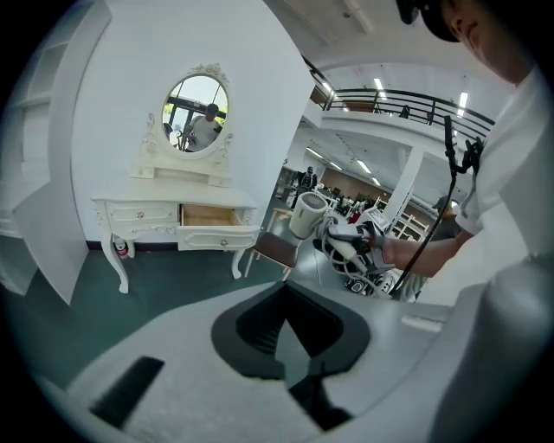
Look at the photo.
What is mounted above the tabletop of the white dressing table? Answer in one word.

Mirror

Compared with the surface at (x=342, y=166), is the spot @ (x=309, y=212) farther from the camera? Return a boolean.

False

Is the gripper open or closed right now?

It looks open

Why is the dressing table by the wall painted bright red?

The dressing table isn't red; it is white or cream.

